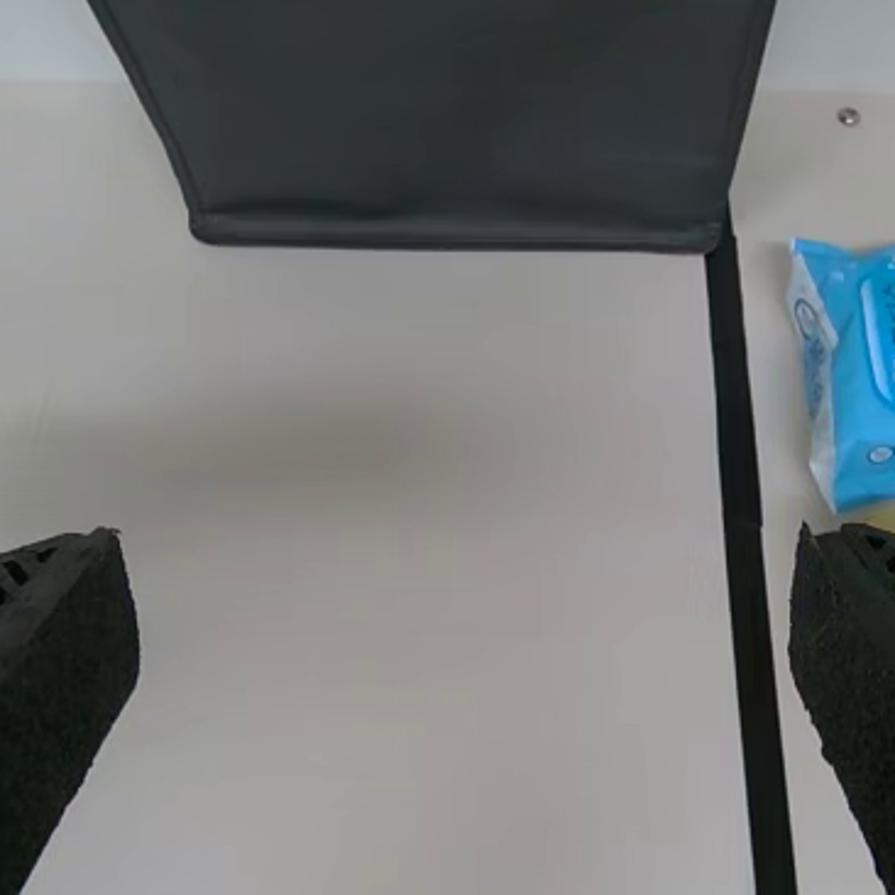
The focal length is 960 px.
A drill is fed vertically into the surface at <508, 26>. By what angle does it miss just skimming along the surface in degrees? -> 2°
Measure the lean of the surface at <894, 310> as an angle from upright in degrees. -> 85°
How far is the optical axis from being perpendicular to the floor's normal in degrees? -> 62°
